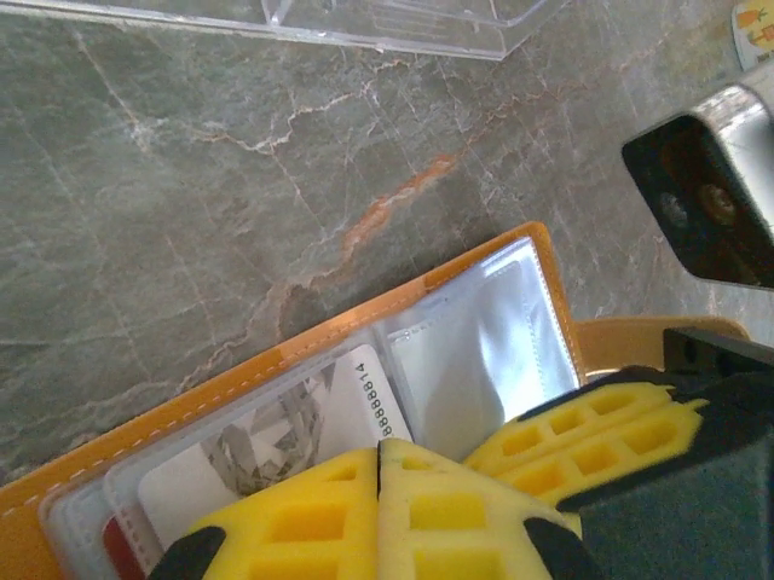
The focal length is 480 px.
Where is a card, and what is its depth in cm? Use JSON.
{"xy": [342, 407], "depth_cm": 10.2}
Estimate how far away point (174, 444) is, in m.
0.084
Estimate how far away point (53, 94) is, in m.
0.081
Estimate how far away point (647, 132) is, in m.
0.112
